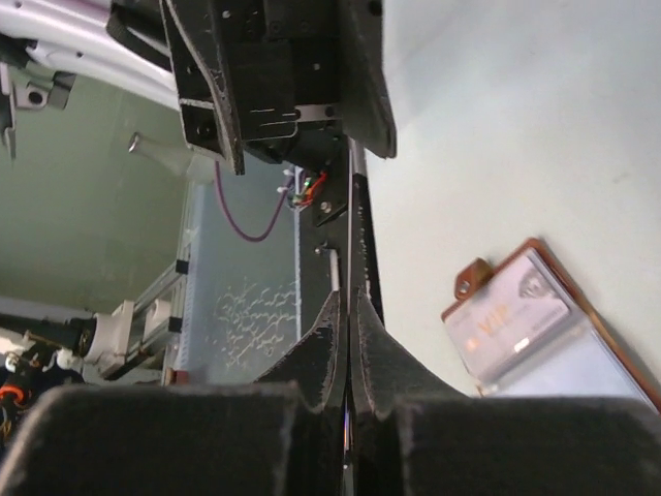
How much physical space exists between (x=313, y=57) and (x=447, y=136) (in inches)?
9.11

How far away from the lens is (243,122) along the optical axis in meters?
0.24

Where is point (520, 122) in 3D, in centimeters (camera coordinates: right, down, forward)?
(16.3, -10.8, 37.3)

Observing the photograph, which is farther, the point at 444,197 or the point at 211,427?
the point at 444,197

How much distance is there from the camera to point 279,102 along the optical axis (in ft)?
0.80

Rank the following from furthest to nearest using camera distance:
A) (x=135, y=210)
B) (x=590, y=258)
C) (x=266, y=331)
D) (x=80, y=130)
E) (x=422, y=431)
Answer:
(x=135, y=210) > (x=80, y=130) > (x=266, y=331) > (x=590, y=258) > (x=422, y=431)

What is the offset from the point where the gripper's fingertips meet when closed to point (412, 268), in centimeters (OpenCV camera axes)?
(7.3, 0.3, 27.9)

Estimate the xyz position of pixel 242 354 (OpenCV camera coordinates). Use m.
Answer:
(-0.124, 0.152, 0.639)

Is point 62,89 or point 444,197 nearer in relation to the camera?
point 444,197

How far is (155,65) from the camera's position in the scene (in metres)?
0.35

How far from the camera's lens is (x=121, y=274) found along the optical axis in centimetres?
184.5

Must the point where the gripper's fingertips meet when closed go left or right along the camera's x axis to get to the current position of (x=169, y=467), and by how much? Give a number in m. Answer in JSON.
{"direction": "left", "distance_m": 0.017}

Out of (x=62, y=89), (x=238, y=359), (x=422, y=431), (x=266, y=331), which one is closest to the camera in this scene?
(x=422, y=431)

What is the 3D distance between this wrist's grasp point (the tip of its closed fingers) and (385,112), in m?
0.09

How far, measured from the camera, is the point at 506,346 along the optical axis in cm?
31.5

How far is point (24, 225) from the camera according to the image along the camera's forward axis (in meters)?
1.58

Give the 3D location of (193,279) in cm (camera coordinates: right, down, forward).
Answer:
(-26.3, 6.1, 87.4)

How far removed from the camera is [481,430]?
30mm

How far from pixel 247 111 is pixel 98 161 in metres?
1.37

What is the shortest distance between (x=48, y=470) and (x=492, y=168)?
0.40 meters

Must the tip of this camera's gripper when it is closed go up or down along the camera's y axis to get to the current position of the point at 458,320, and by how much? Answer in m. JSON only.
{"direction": "down", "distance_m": 0.042}

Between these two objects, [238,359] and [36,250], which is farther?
[36,250]

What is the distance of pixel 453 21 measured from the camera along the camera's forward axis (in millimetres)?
478

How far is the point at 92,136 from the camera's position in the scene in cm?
134.9

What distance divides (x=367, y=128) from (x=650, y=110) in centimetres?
21.9

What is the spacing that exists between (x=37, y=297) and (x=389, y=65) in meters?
1.90

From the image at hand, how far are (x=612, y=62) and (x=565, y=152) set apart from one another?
73 millimetres
